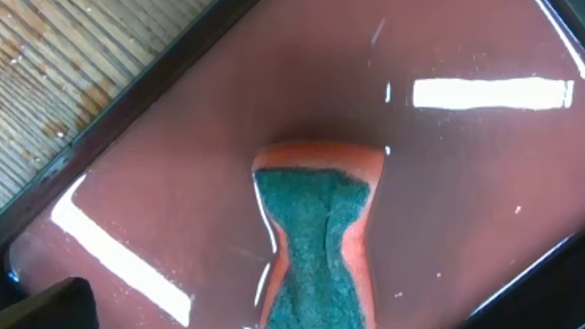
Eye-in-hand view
<question>What's the camera's distance to the surface at 516,44? Reply in plain English.</question>
<answer>In this image, the depth of the surface at 516,44 is roughly 7.9 inches.</answer>
<question>Let me know the depth of the green-and-orange sponge. Reply in plain English.</question>
<answer>Measured from the camera, the green-and-orange sponge is 8.1 inches away.</answer>
